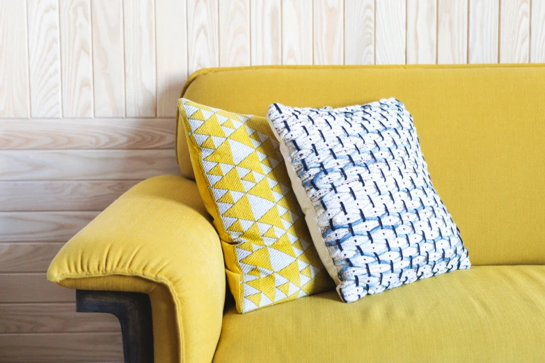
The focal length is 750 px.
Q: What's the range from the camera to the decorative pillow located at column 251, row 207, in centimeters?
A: 153
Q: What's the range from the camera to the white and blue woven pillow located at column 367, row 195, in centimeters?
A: 154
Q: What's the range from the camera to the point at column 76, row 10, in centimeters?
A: 204
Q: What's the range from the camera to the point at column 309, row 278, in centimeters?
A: 155
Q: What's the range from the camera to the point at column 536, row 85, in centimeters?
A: 185
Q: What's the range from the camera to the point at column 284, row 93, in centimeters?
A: 185
